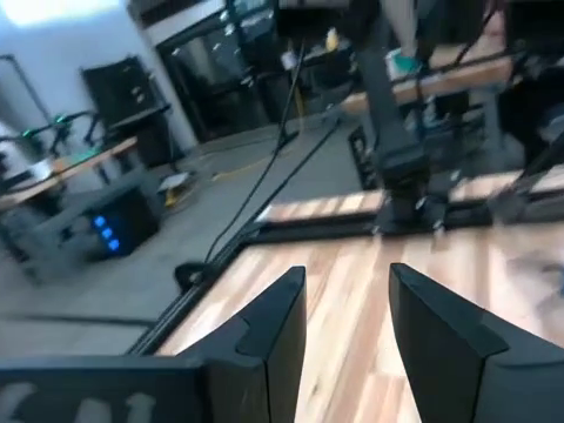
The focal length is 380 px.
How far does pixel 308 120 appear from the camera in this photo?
543.9cm

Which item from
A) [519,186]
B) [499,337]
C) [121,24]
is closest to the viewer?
[499,337]

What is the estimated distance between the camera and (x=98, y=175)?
4543mm

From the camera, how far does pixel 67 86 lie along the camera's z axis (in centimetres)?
513.2

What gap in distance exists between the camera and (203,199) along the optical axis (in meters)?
4.485

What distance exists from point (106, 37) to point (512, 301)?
19.807 feet

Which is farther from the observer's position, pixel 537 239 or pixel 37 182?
pixel 37 182

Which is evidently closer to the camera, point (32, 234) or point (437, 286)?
point (437, 286)

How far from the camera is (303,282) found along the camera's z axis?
0.099 metres

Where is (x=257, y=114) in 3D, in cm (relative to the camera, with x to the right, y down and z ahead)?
(-34.9, -146.3, 580.6)

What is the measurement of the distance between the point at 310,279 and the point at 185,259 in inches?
104.94

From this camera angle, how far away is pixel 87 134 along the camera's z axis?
15.348 ft

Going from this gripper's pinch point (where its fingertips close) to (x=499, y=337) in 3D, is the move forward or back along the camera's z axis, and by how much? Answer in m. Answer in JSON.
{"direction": "back", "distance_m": 0.047}

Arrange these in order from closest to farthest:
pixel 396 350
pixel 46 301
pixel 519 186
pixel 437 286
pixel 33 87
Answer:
pixel 437 286 → pixel 396 350 → pixel 519 186 → pixel 46 301 → pixel 33 87

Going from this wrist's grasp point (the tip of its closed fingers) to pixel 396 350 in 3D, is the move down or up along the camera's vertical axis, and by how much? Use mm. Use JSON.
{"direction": "down", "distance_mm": 150}

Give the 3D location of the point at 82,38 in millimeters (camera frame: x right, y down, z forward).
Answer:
(-2581, -2259, 5148)

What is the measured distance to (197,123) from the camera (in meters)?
6.096

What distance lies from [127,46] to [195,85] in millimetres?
1013

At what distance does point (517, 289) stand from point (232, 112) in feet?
18.904

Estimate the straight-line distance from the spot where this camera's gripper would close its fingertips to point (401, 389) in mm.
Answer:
364

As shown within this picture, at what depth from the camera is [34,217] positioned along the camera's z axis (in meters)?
3.891

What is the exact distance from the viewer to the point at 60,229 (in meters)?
3.843

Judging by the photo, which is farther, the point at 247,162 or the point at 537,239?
the point at 247,162

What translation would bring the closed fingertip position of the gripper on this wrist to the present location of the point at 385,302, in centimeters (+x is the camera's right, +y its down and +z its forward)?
(13.2, 11.1, 42.9)

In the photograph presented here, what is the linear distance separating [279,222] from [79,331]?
246.5cm

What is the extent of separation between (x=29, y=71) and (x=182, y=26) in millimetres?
1999

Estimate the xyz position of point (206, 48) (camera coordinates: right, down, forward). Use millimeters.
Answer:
(-1067, -2322, 5528)
